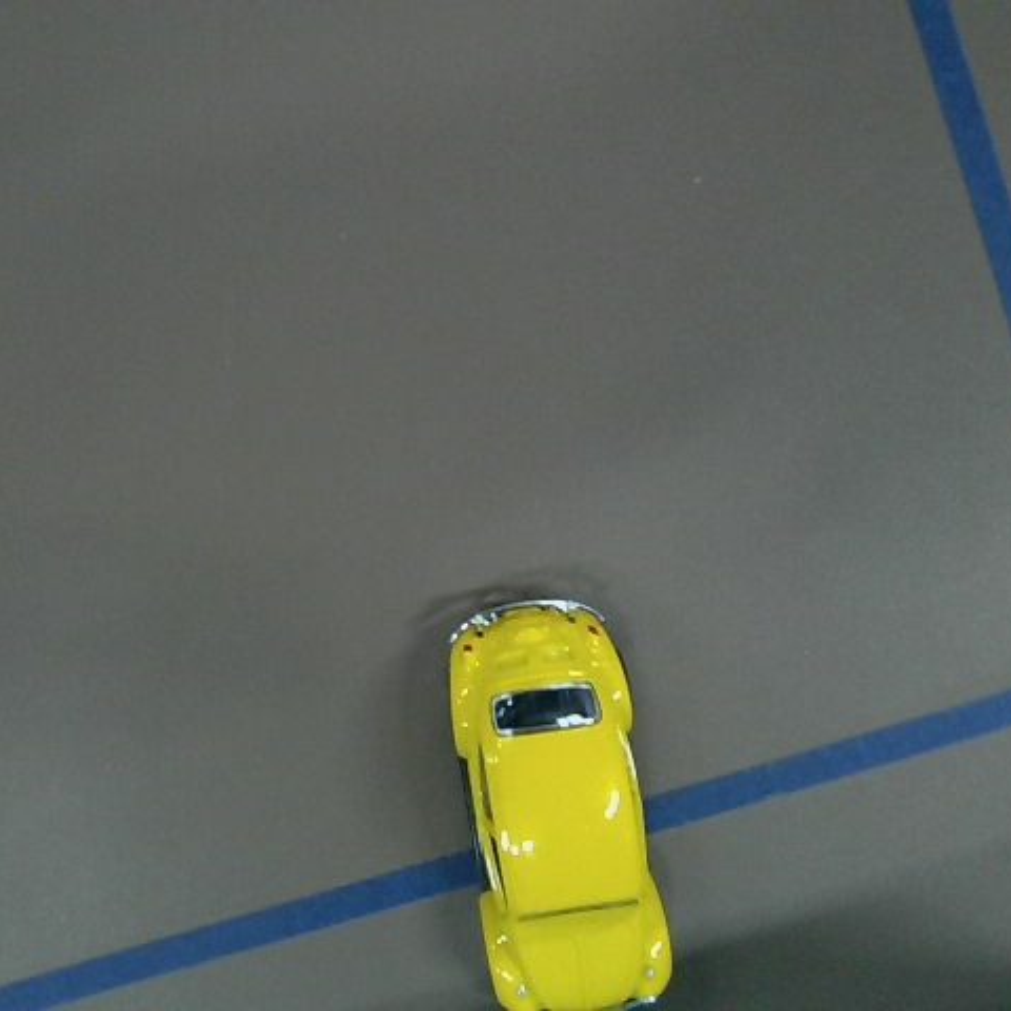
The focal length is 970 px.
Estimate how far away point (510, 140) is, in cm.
26.3
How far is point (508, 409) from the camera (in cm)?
26.6
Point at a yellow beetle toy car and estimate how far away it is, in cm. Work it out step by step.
Pixel: (542, 710)
Edges: (470, 819), (639, 794)
Size in the image = √((639 - 470)² + (819 - 794)²) = 171 px
Real size ≈ 4.3 cm
Distance from the camera = focal length × real size / size in the image = 970 × 4.3 / 171 = 24.4 cm
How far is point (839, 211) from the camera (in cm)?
26.0
